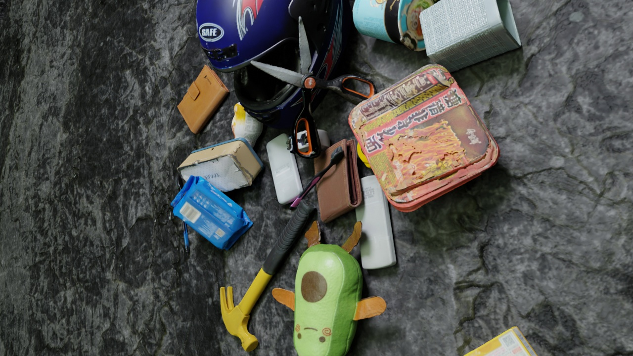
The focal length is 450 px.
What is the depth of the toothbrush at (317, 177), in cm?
79.3
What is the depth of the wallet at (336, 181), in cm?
77.5
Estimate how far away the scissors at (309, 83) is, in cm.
73.8
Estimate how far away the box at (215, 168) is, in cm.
92.4
